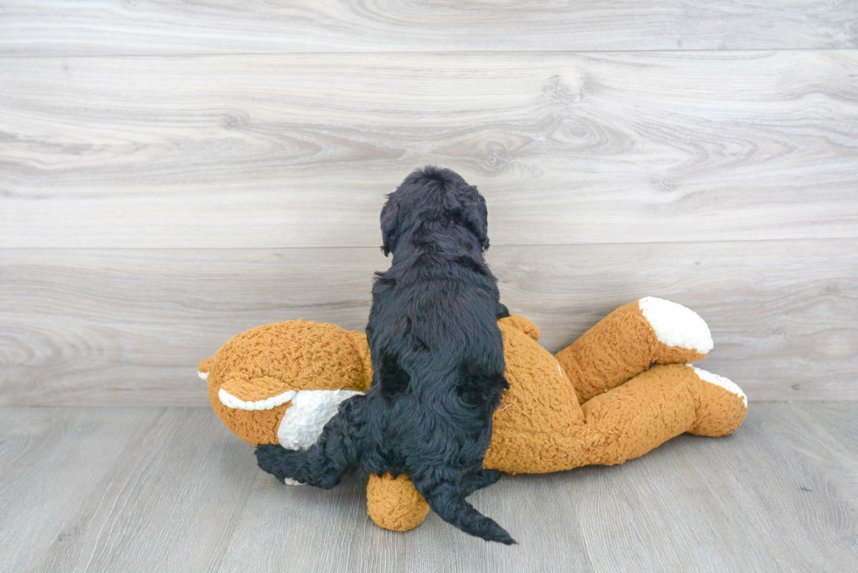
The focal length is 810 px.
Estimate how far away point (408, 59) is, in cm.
90.1
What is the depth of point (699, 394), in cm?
89.0
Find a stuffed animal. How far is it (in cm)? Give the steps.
Location: (531, 410)
Opposite edges: (212, 397), (741, 393)
Apparent size = √((741 - 212)² + (397 - 393)²) = 529 px
True size ≈ 55.0 cm
Depth = focal length × true size / apparent size = 810 × 55.0 / 529 = 84.2 cm
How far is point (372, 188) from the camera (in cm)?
93.2
